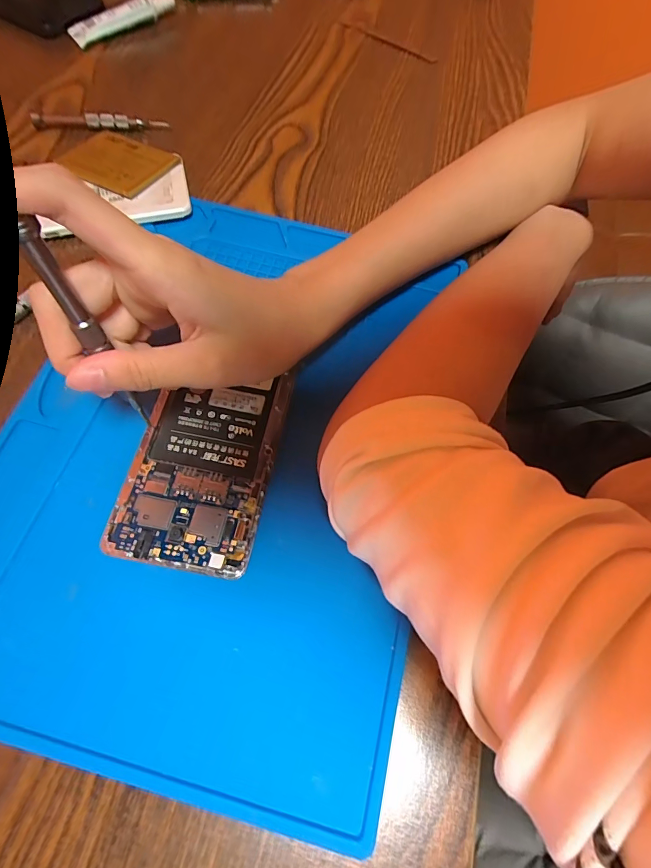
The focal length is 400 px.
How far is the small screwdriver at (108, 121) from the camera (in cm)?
32.2
